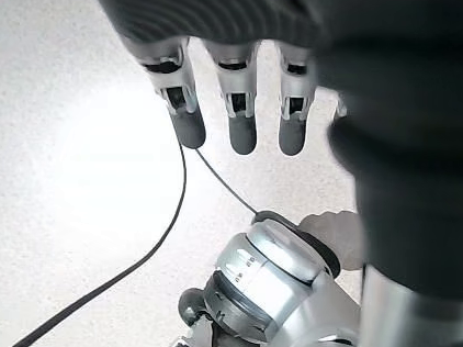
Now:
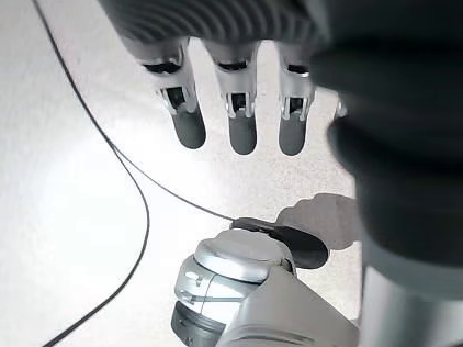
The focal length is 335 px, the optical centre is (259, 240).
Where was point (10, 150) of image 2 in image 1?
[66, 72]
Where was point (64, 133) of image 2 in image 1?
[125, 72]
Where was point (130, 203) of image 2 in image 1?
[166, 162]
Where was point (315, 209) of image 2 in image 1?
[342, 225]
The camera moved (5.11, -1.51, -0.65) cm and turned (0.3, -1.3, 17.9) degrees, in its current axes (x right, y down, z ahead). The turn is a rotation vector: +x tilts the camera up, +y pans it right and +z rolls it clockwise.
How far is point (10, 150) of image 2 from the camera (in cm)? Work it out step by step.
In image 1: (66, 72)
Lens distortion: too large to triangulate
Depth: about 64.9 cm
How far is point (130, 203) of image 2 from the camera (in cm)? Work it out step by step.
In image 1: (166, 162)
Lens distortion: small
With the camera's turn undone = (166, 162) rotated by (-0.3, 1.3, -17.9) degrees = (155, 195)
Shift in x = 155 - 130 = 25 px
Pixels from centre = 155 - 259 = -104 px
Depth = (focal length * move right - pixels from centre * move ahead) / shift = (335 * 5.11 - (-104) * (-0.65)) / 25 = (1711.85 - 67.6) / 25 = 1644.25 / 25 = 65.8 cm
